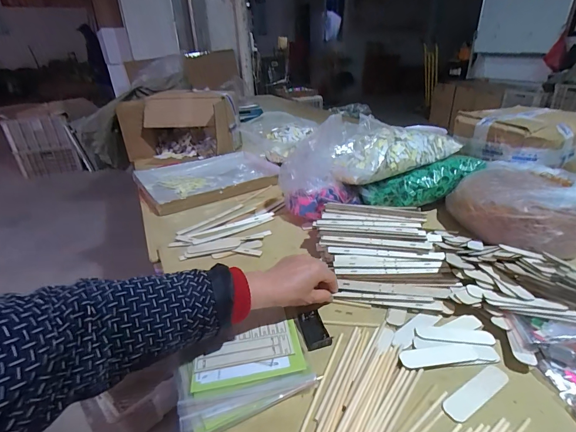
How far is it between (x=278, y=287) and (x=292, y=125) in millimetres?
716

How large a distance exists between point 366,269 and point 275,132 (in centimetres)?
61.8

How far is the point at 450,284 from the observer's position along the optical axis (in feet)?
1.724

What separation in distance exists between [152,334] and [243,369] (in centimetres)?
12.4

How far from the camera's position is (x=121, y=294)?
0.366 meters

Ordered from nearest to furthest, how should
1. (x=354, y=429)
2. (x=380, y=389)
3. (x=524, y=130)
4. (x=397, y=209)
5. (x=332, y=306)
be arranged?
(x=354, y=429) → (x=380, y=389) → (x=332, y=306) → (x=397, y=209) → (x=524, y=130)

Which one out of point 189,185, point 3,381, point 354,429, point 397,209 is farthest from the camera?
point 189,185

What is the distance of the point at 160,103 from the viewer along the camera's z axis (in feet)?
3.858

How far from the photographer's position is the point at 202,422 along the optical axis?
0.368 metres

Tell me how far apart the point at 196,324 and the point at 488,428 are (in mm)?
343

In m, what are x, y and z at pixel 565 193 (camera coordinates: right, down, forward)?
(0.530, -0.043, 0.608)

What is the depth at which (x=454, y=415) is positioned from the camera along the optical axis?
1.187 feet

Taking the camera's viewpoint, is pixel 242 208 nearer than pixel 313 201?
No

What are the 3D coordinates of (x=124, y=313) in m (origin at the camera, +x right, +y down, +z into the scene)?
(-0.173, 0.104, 0.363)

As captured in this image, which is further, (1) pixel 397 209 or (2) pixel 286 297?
(1) pixel 397 209

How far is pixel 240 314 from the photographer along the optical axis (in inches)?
17.61

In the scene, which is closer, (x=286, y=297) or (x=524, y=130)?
(x=286, y=297)

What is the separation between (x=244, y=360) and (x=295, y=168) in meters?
0.464

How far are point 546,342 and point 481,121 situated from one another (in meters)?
0.664

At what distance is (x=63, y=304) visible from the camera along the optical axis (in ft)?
1.096

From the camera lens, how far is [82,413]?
3.725ft

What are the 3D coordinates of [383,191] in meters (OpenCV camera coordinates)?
(0.216, -0.055, 0.738)

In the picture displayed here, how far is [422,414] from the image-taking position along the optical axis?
0.365m
